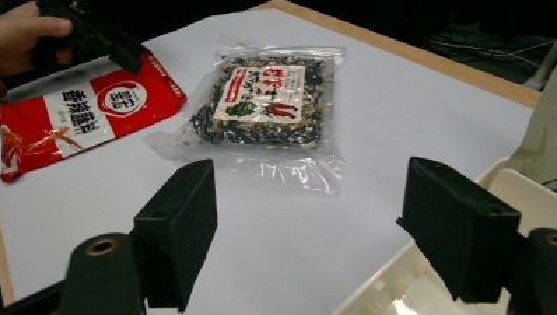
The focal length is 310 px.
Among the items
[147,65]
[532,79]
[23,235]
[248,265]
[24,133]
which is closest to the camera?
[248,265]

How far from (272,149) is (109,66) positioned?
34.1cm

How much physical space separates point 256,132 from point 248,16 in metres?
0.36

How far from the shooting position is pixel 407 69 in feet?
1.36

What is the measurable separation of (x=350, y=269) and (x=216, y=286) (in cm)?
10.4

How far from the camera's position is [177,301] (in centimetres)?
7.0

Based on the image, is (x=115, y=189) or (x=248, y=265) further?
(x=115, y=189)

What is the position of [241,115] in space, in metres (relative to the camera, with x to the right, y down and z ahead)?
(-0.042, -0.048, 0.347)

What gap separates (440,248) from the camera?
79 mm

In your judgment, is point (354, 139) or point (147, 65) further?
point (147, 65)

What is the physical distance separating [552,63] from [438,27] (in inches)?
27.57

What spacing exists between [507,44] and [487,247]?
7.138ft

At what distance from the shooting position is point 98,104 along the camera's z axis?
0.41m

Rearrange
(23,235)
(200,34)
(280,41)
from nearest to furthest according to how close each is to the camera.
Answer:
(23,235), (280,41), (200,34)

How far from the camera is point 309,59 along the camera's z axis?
0.43m

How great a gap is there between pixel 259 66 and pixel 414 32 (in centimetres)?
150.7

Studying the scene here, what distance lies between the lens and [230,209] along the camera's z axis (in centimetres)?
28.2

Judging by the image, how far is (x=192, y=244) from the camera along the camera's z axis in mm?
76

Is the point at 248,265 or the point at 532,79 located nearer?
the point at 248,265

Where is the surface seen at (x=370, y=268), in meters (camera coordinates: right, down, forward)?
(0.071, 0.085, 0.233)

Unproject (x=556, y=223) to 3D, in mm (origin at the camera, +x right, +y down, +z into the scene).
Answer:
(180, 43, 192)

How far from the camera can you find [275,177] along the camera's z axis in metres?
0.30

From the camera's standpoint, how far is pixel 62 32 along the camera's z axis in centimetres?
38.8
